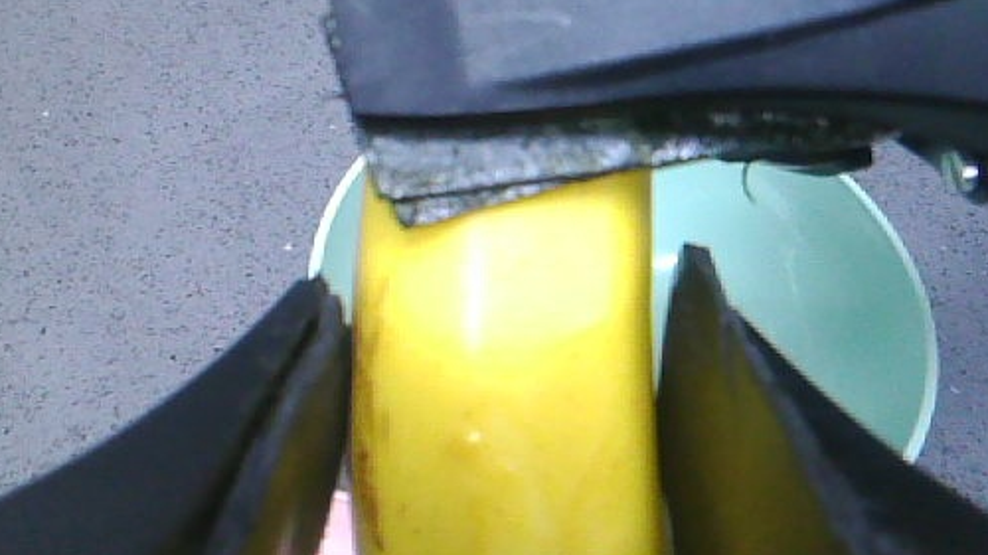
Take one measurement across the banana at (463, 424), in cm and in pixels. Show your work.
Actual span ~ 3.4 cm
Opposite edges: (353, 431), (653, 413)
Span in pixels = sqrt((653 - 353)**2 + (431 - 413)**2) = 301 px
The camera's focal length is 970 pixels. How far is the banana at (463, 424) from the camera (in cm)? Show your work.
Distance from the camera = focal length * actual span / span in pixels = 970 * 3.4 / 301 = 11.0 cm
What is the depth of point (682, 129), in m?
0.11
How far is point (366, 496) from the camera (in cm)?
11.0
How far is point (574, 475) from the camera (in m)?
0.10
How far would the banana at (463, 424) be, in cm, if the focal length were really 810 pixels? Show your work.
Distance from the camera = focal length * actual span / span in pixels = 810 * 3.4 / 301 = 9.1 cm
